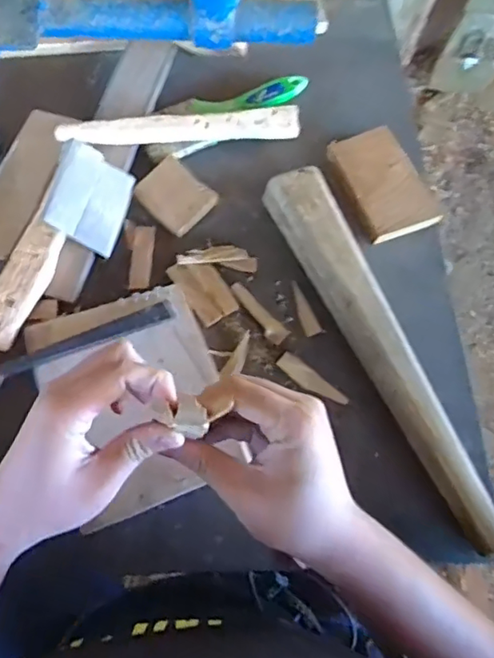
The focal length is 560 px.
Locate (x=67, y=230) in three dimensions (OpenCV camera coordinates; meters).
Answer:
(-0.167, -0.092, 0.502)

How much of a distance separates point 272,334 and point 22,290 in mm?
229

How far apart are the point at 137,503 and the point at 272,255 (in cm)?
26.3

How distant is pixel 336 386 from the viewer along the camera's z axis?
508 millimetres

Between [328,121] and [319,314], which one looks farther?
[328,121]

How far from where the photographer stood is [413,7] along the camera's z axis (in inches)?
44.37

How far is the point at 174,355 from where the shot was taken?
48.1cm

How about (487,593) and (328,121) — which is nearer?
(328,121)

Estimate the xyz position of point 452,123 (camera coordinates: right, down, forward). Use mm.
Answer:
(546, -551, 1498)

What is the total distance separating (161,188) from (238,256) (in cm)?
10.3

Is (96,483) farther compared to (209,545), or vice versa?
(209,545)

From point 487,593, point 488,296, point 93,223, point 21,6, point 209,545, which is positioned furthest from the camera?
point 488,296

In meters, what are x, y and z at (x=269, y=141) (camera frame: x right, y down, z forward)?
(0.024, -0.198, 0.580)

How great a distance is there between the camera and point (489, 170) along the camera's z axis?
4.897 feet

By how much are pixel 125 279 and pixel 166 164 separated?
127 mm

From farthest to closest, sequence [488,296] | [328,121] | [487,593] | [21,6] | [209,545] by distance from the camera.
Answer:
[488,296] → [487,593] → [328,121] → [209,545] → [21,6]

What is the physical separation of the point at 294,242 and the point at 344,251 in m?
0.049

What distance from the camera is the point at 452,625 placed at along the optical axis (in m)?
0.348

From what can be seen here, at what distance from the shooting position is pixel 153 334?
1.599 ft

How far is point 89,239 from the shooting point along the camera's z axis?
513mm

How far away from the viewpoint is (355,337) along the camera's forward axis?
49.7cm

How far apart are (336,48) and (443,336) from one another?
0.357 metres

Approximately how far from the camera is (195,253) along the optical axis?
0.529 metres
